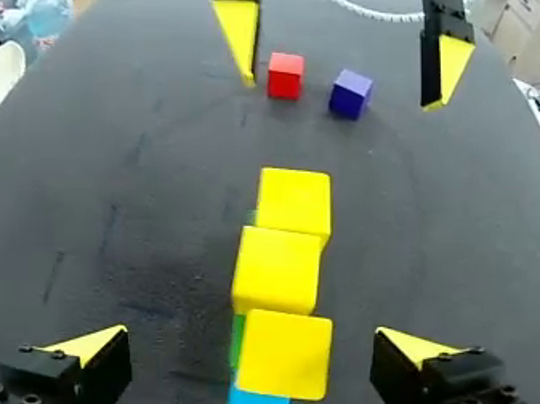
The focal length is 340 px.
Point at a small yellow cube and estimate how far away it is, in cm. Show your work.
Pixel: (292, 194)
Endpoints: (258, 202), (328, 209)
Span in pixels = √((328 − 258)² + (209 − 202)²) = 70 px
Actual span ≈ 3.1 cm
Depth = focal length × actual span / span in pixels = 340 × 3.1 / 70 = 15.1 cm
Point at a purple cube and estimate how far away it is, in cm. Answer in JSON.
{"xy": [353, 88], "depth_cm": 27.5}
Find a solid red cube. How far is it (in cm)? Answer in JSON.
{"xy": [286, 66], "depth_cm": 28.9}
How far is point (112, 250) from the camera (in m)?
0.226
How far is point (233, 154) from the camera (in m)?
0.272
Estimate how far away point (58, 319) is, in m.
0.197
